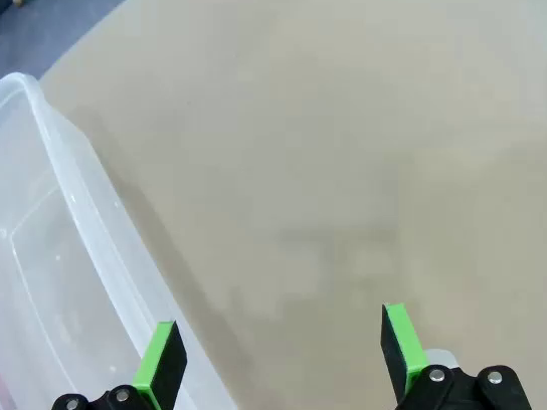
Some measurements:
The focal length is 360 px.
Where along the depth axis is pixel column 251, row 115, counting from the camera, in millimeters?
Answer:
286 mm
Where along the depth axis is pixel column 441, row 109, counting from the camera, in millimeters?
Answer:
260 mm
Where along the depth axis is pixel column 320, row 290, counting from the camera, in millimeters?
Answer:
255 mm
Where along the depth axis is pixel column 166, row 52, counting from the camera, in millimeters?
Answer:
312 mm
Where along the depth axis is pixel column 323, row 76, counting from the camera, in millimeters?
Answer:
281 mm
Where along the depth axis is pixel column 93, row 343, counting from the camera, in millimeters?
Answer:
276 mm
